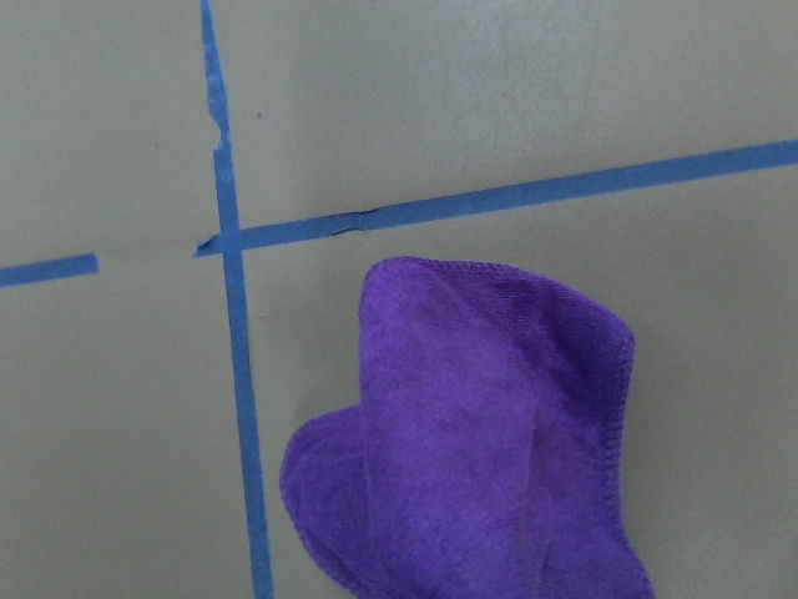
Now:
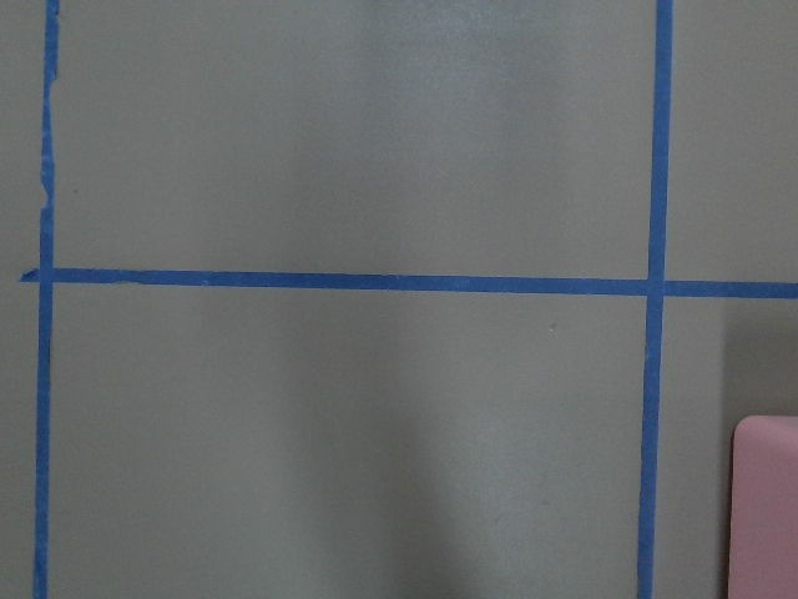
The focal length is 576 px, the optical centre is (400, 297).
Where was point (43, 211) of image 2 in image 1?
[216, 152]
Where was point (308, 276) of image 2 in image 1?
[629, 169]
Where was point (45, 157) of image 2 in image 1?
[211, 79]
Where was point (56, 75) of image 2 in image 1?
out of view
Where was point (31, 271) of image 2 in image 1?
[212, 238]
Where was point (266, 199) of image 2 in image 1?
[541, 68]
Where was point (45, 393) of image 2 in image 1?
[248, 411]
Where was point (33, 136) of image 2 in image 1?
[191, 55]
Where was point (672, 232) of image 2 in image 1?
out of view
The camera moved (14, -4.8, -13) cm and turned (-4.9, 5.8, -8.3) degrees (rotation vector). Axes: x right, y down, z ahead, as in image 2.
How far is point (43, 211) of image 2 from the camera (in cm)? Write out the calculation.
In image 1: (216, 152)
Lens distortion: small
Corrected for the turn = (216, 152) rotated by (4.9, -5.8, 8.3) degrees = (172, 60)
Shift in y = 60 - 211 = -151 px
Pixels from centre = 60 - 297 = -237 px
Depth = (focal length * move down - pixels from centre * move ahead) / shift = (576 * (-4.8) - (-237) * (-13)) / (-151) = (-2764.8 - 3081) / (-151) = -5845.8 / (-151) = 38.7 cm
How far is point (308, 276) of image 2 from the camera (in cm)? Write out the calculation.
In image 1: (629, 169)
Lens distortion: small
Corrected for the turn = (629, 169) rotated by (4.9, -5.8, 8.3) degrees = (587, 152)
Shift in x = 587 - 308 = 279 px
Pixels from centre = 587 - 400 = 187 px
Depth = (focal length * move right - pixels from centre * move ahead) / shift = (576 * 14 - 187 * (-13)) / 279 = (8064 - (-2431)) / 279 = 10495 / 279 = 37.6 cm
